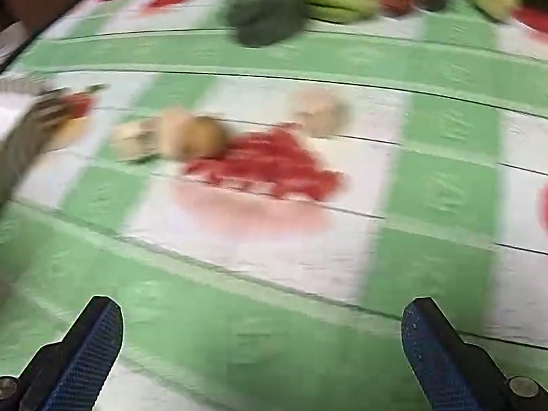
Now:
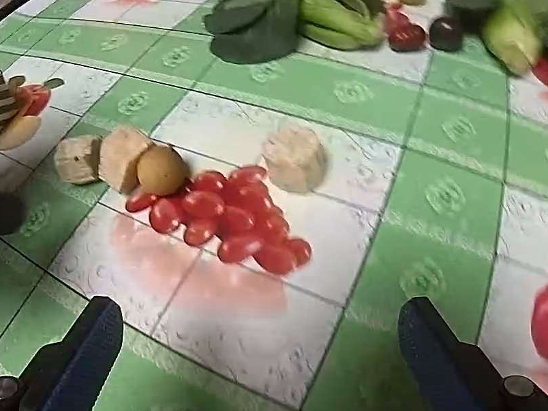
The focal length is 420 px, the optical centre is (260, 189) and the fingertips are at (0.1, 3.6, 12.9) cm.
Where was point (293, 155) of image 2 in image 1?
[317, 110]
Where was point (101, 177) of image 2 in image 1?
[154, 151]
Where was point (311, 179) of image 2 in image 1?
[336, 126]
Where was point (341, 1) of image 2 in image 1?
out of view
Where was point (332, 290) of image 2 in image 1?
[367, 207]
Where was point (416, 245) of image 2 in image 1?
[432, 164]
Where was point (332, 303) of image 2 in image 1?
[370, 217]
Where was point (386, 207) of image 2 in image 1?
[403, 139]
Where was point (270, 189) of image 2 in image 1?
[302, 138]
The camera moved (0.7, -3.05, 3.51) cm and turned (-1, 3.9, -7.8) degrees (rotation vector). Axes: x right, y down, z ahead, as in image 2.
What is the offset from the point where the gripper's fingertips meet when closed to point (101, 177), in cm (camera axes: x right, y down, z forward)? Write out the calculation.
Match in image 1: (154, 151)
Lens distortion: small
With the camera's turn undone = (154, 151) rotated by (1, -3.9, 7.8) degrees = (130, 126)
Disparity in y = 126 − 177 = -51 px
Pixels from centre = 126 − 189 = -63 px
Depth = (focal length × move down − pixels from centre × move ahead) / disparity = (420 × (-3.05) − (-63) × 3.51) / (-51) = (-1281 − (-221.13)) / (-51) = -1059.87 / (-51) = 20.8 cm
Right of the camera ≈ -8.3 cm
Down from the camera ≈ -0.6 cm
Offset = (right, down, depth) − fingertips = (-8.3, -0.6, 20.8) − (0.1, 3.6, 12.9) = (-8.4, -4.2, 7.9) cm
Would closing now pinch that exact spot? no
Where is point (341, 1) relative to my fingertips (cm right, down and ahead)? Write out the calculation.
Match in image 1: out of view, so can't triangulate
Estimated depth ≈ 27.5 cm
Right of the camera ≈ 5.8 cm
Down from the camera ≈ -13.4 cm
Offset = (right, down, depth) − fingertips = (5.8, -13.4, 27.5) − (0.1, 3.6, 12.9) = (5.7, -17.0, 14.6) cm
Would closing now pinch that exact spot? no
